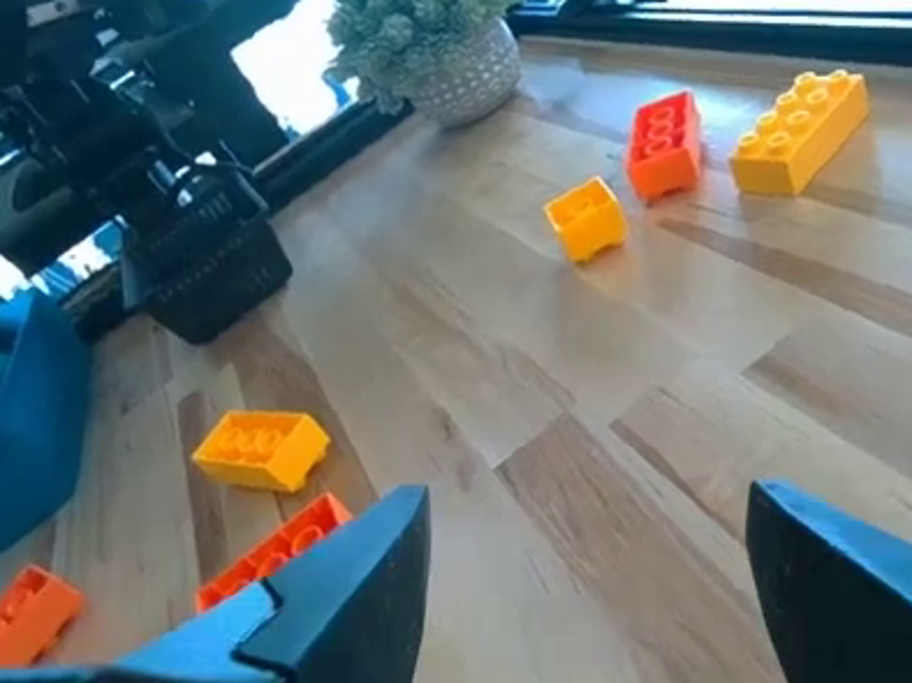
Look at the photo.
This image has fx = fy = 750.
In tool terms, how much left/right and up/down until the tool tip points at the orange block at (15,633)? (Unit: centimetres)
24.4 centimeters to the left and 17.1 centimeters down.
How far ahead of your fingertips is the orange block at (15,633), counting only the way the gripper faces? (Unit: centimetres)
18.1 centimeters ahead.
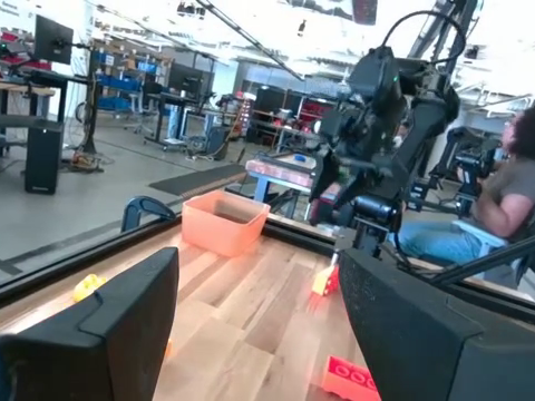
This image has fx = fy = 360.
In tool terms, how much left/right and up/down until the tool tip points at the red block at (348,382)? (Unit: centimetres)
10.4 centimeters to the right and 23.5 centimeters down.
How far ahead of your fingertips is the red block at (348,382), counting only the way the gripper faces? (Unit: centimetres)
18.0 centimeters ahead.
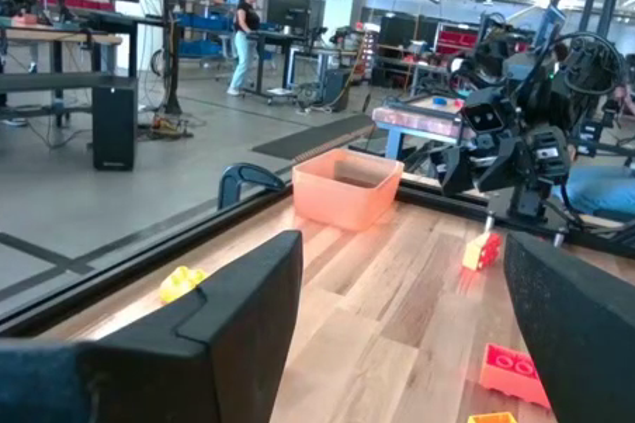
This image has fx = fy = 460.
In tool terms, how much left/right and up/down until the tool tip points at the block at (510,375)? (Unit: centimetres)
10.1 centimeters to the right and 22.0 centimeters down.
How far ahead of your fingertips is the block at (510,375), counting only the way the gripper faces? (Unit: centimetres)
19.1 centimeters ahead.
